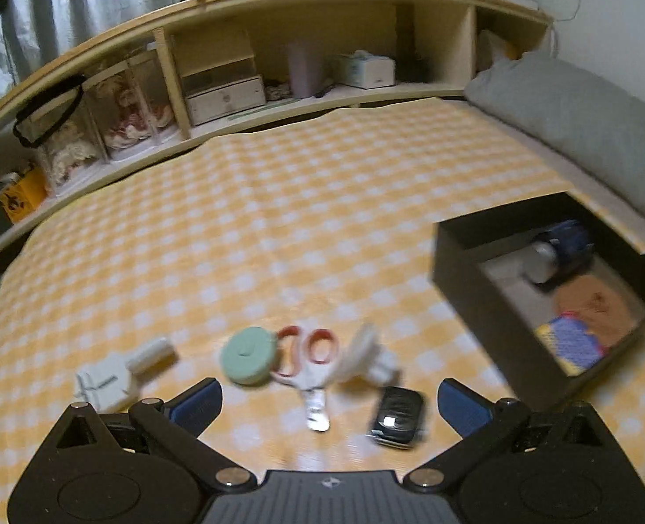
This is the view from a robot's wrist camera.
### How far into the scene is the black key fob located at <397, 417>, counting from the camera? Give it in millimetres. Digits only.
204

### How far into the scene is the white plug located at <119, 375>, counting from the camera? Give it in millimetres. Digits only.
232

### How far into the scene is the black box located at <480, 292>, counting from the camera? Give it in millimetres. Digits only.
227

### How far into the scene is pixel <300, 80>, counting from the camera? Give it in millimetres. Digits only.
663

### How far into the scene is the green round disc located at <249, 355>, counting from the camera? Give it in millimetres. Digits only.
248

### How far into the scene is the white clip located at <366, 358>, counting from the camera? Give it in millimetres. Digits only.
215

